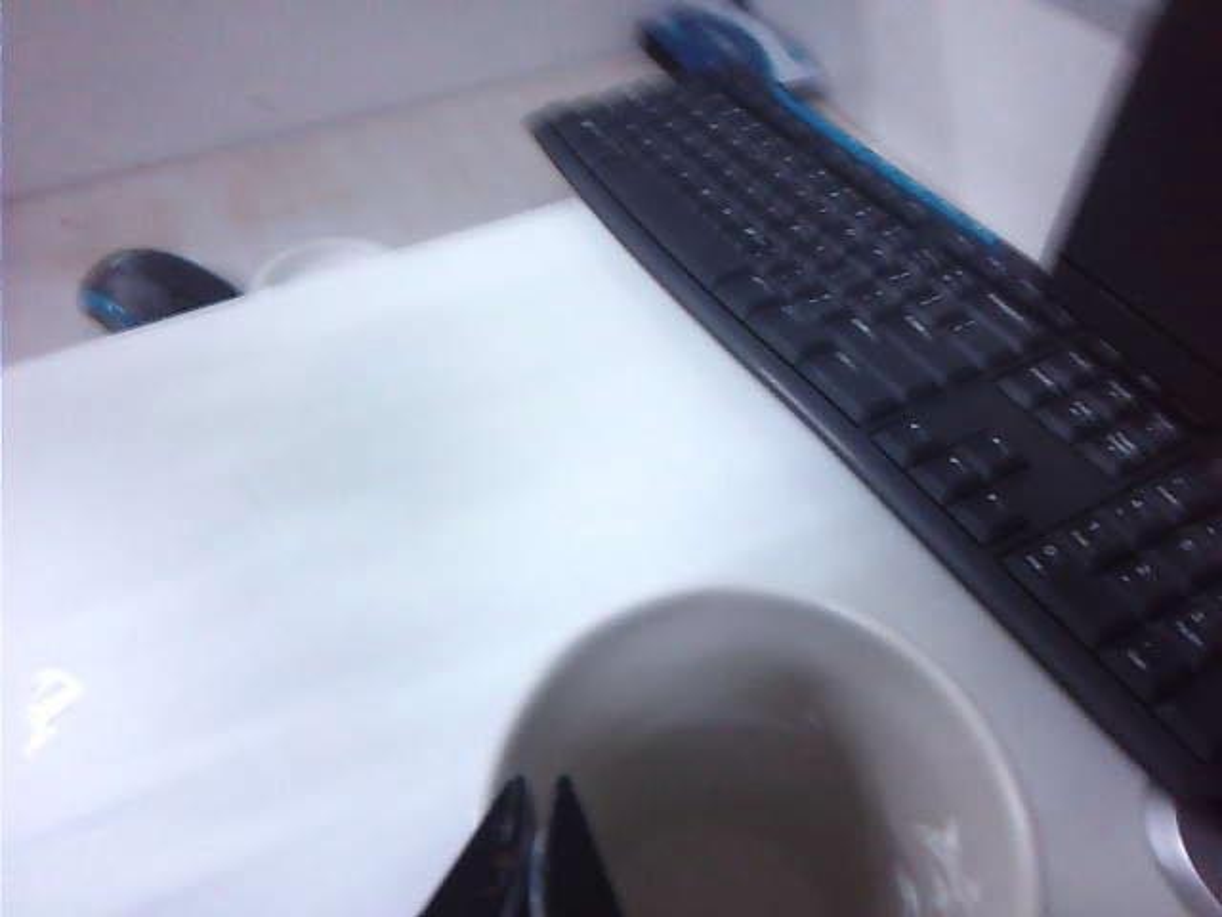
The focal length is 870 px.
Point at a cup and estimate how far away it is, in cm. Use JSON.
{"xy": [770, 759], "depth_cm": 17.7}
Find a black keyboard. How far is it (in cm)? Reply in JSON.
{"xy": [1037, 459], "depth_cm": 29.6}
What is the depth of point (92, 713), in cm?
27.6
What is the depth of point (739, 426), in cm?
35.1
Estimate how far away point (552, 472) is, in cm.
33.8
